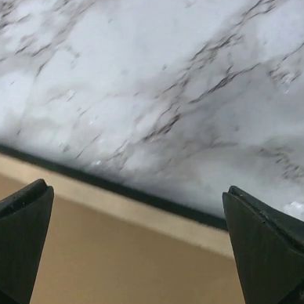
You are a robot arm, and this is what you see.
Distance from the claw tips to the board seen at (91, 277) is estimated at 126 millimetres.
